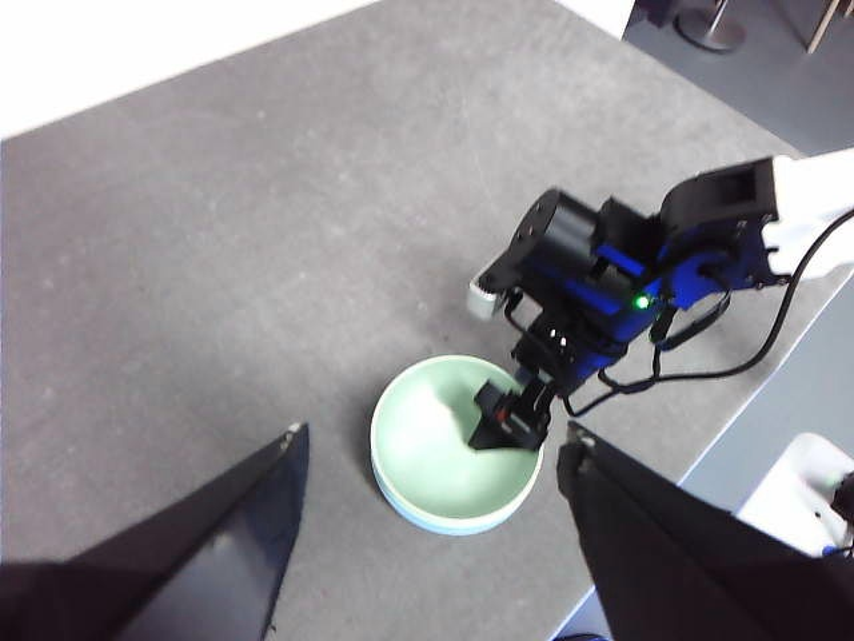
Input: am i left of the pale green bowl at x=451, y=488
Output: Yes.
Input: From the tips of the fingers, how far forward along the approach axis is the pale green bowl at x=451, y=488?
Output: 32.4 cm.
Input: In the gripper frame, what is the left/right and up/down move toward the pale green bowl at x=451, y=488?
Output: 1.3 cm to the right and 24.5 cm down.
